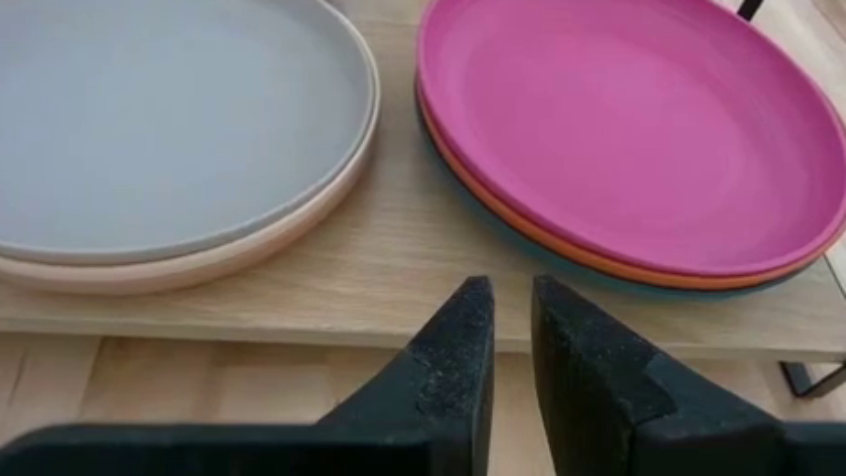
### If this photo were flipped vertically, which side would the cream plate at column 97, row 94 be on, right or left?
left

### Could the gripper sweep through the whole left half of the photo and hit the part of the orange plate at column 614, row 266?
no

